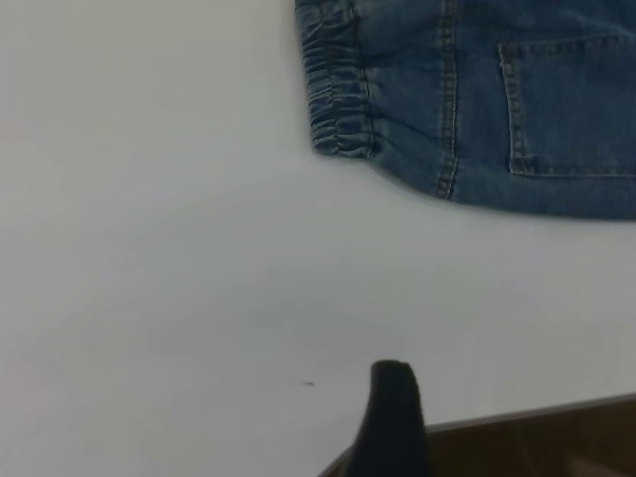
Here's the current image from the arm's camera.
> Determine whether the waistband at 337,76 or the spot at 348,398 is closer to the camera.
spot at 348,398
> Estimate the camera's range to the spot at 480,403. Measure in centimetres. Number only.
38.1
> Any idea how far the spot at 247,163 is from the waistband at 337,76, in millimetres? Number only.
88
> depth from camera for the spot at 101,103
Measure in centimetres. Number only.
50.3
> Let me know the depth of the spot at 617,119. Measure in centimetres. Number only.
47.6
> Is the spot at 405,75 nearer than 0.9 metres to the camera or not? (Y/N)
Y
